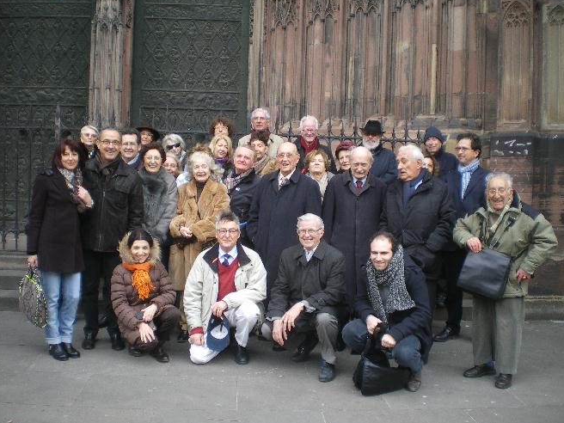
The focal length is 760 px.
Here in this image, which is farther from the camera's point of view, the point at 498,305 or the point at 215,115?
the point at 215,115

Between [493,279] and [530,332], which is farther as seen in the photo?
[530,332]

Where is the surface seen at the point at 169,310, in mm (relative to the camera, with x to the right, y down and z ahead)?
(-949, 840, 6426)

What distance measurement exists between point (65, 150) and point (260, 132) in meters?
2.07

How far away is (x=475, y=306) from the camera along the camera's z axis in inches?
247

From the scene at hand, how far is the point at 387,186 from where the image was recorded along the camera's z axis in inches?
268

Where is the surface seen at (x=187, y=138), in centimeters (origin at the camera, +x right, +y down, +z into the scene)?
(-142, -110, 1150)

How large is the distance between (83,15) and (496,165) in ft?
22.0

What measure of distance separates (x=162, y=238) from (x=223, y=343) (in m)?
1.25

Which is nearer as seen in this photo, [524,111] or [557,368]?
[557,368]

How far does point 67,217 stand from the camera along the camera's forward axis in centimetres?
638

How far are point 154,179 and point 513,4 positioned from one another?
476cm

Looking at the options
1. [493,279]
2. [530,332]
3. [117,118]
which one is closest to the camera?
[493,279]

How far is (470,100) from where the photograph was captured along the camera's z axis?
373 inches

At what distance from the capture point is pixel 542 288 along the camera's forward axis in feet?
27.6

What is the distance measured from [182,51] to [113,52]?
1091mm

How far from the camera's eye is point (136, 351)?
6.47 metres

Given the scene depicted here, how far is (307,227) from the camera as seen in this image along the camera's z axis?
623cm

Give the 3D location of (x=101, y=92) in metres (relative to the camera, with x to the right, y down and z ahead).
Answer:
(-2.64, -1.75, 11.14)

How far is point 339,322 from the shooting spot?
6.35m

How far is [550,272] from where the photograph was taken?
331 inches

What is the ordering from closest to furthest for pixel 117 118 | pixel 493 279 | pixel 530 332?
pixel 493 279, pixel 530 332, pixel 117 118

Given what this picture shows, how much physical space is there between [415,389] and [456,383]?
431 mm
